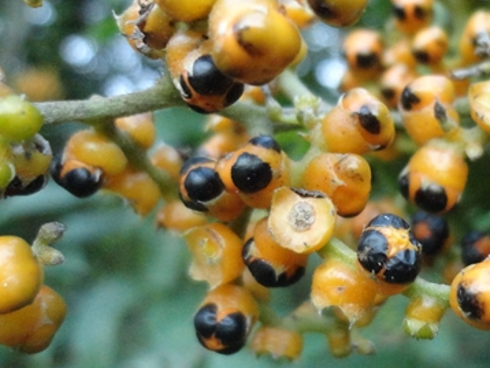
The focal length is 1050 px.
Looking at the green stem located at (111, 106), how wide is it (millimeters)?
2
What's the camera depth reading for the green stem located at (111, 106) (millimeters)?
108
